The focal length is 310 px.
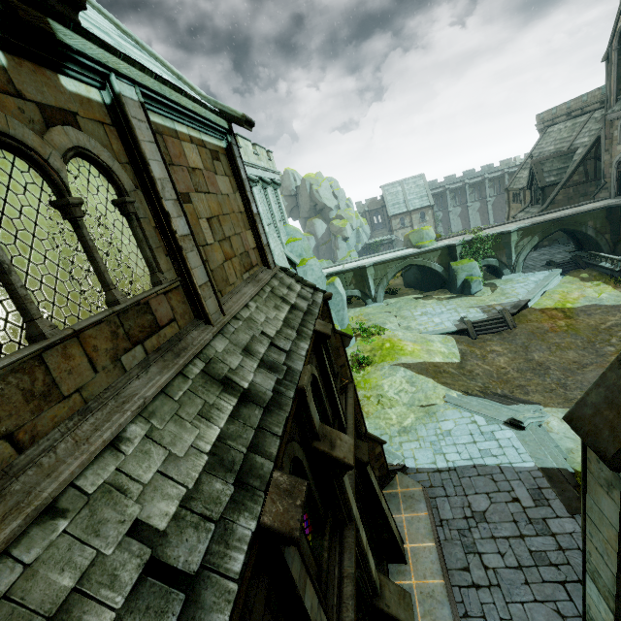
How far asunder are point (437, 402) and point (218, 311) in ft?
52.4

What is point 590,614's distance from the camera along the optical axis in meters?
6.84

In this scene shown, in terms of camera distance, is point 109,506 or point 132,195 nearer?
point 109,506

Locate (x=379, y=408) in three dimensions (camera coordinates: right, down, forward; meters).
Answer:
(4.19, 5.88, 18.73)

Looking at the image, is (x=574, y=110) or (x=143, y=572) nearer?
(x=143, y=572)

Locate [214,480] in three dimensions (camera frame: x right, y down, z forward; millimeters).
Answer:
(-1023, 1823, 3324)

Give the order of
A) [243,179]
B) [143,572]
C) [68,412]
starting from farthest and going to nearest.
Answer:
[243,179], [68,412], [143,572]

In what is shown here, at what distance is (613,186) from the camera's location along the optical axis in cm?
3122

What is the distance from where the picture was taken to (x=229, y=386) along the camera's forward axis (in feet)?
15.0

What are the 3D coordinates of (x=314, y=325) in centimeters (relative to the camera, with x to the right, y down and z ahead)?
(11, 39, 802)

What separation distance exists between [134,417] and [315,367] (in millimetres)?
5299

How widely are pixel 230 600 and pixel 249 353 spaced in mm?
3392

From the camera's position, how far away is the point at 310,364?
7.62 m

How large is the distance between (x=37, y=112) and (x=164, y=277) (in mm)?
2224

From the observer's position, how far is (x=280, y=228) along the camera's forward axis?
76.7 ft

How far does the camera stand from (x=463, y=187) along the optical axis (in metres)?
63.2

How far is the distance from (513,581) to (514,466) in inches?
179

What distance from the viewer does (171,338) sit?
456 cm

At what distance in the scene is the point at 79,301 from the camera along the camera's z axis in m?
11.1

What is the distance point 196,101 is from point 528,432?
58.6 ft

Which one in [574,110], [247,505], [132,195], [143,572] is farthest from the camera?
[574,110]

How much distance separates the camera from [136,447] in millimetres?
3107
